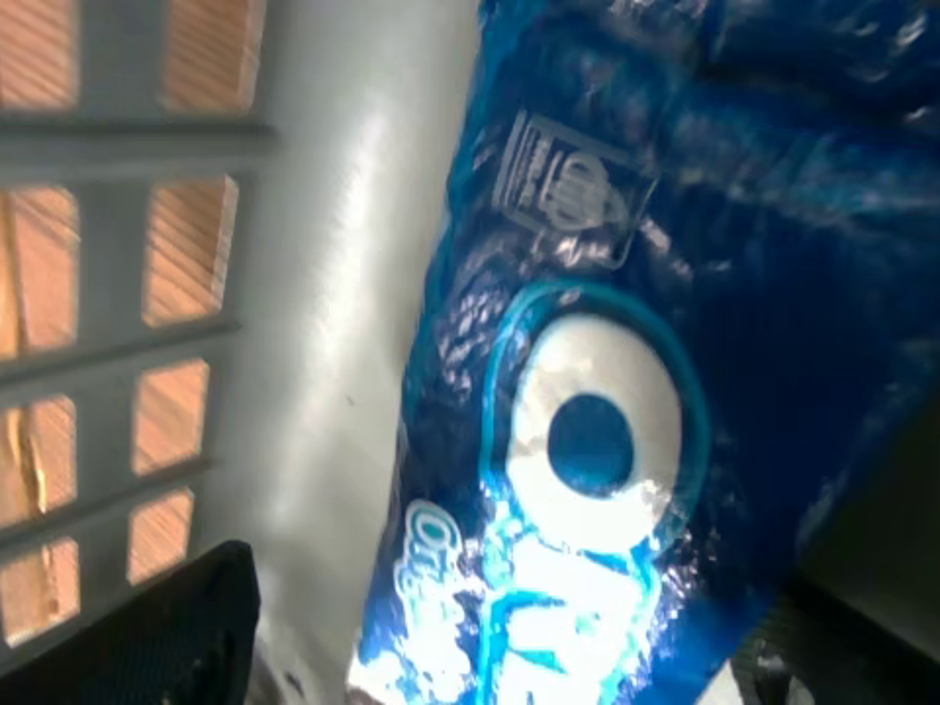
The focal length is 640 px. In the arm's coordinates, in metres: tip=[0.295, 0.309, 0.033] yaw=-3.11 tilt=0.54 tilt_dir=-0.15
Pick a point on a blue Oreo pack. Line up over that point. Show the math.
Blue Oreo pack: pixel (735, 247)
Spot straight below the gripper: (483, 578)
Gap right in the picture ≈ 0.031 m
Gap up in the picture ≈ 0.054 m
Picture right, in the arm's axes = (cos(yaw), sin(yaw)) = (cos(-3.11), sin(-3.11)) = (-1.000, -0.032)
Picture up, in the arm's axes = (-sin(yaw), cos(yaw)) = (0.032, -1.000)
Move = gap right × picture right + gap up × picture up = 0.031 × (-1.000, -0.032) + 0.054 × (0.032, -1.000) = (-0.029, -0.055) m
Target = tip + move = (0.295, 0.309) + (-0.029, -0.055) = (0.266, 0.254) m
Length of the move = √((-0.029)² + (-0.055)²) = 0.062 m
Lined up already (within 0.02 m)? 0.062 ≥ 0.02, so no
